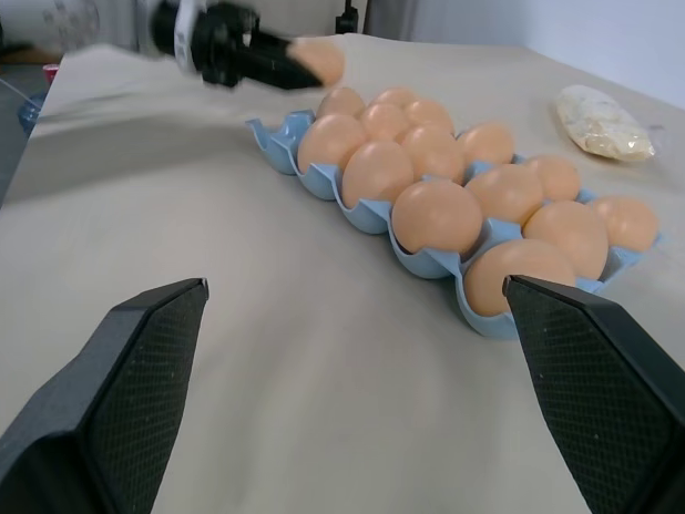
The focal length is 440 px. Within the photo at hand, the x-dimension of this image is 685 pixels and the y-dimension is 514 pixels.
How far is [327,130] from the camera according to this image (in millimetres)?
273

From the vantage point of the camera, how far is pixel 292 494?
0.151 metres

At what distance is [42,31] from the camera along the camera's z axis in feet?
0.996

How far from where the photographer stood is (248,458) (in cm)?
16.1

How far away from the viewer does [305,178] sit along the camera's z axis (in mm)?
281

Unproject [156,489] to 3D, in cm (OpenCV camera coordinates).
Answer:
(-3.1, 3.9, 7.3)

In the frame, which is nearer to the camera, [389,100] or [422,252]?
[422,252]

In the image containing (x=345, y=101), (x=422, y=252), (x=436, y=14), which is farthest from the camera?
(x=436, y=14)

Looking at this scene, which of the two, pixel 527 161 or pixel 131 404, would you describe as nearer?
pixel 131 404

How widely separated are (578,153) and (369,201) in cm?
30.4

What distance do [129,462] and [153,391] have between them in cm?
1.2

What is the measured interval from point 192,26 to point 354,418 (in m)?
0.287

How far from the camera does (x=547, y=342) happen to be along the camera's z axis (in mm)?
87

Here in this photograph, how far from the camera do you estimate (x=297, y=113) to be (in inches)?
12.26

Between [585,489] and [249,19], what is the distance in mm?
346

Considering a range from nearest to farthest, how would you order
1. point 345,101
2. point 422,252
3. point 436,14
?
point 422,252 → point 345,101 → point 436,14

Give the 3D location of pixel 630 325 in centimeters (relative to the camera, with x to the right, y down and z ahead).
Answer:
(4.7, 1.1, 7.2)

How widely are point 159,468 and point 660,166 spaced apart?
51.3 centimetres

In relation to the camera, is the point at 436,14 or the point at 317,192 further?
the point at 436,14

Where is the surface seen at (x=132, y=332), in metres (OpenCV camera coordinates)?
(-0.033, 0.012, 0.068)

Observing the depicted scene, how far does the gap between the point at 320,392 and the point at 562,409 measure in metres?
0.121

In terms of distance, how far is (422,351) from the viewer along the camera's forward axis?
0.696 feet

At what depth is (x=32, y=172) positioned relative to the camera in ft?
1.016
